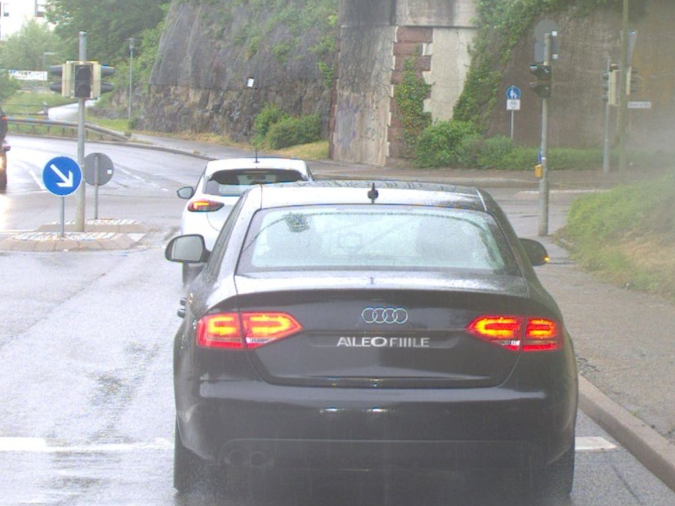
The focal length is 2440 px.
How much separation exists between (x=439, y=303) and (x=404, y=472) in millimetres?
683

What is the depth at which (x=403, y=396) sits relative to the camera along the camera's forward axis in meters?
9.73

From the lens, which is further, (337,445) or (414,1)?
(414,1)

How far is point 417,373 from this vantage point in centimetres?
969

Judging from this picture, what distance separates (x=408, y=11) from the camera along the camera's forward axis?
7742cm

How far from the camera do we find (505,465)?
970 centimetres

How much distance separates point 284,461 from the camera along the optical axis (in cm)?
972

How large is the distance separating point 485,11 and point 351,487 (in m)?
66.4

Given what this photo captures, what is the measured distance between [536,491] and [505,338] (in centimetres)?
65

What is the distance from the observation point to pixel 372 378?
9684 millimetres

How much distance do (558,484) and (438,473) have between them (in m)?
0.48

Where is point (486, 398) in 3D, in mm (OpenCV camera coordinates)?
(596, 577, 9757)

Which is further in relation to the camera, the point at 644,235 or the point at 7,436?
the point at 644,235

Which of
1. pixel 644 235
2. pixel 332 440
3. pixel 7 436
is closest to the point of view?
pixel 332 440

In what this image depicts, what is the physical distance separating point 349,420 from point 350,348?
0.94ft

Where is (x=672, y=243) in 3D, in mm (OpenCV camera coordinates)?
(4225, -117, 30809)

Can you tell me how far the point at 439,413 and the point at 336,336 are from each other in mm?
512

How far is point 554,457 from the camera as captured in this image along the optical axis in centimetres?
971

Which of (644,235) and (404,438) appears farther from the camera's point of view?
(644,235)

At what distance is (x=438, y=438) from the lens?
382 inches

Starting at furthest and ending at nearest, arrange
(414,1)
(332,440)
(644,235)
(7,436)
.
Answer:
(414,1), (644,235), (7,436), (332,440)

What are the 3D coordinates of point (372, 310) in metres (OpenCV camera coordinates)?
(0.14, 0.23, 9.74)

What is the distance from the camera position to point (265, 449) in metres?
9.75
